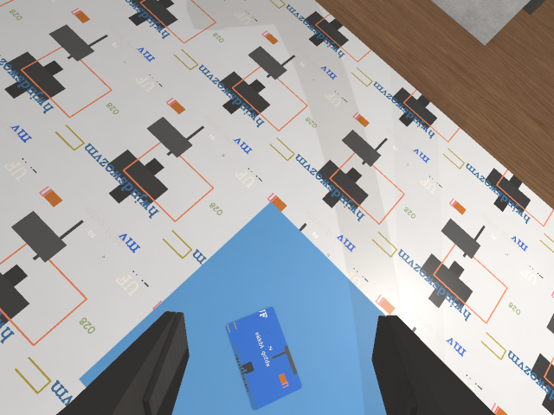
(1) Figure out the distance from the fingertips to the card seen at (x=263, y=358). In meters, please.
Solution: 0.282
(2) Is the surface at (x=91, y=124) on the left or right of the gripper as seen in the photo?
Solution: left
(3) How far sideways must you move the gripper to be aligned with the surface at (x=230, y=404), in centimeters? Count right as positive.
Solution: -4.9
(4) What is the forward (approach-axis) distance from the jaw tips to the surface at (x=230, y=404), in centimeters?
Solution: 15.1
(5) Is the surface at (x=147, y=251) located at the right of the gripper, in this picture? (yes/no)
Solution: no
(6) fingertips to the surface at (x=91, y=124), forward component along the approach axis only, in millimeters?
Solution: 325
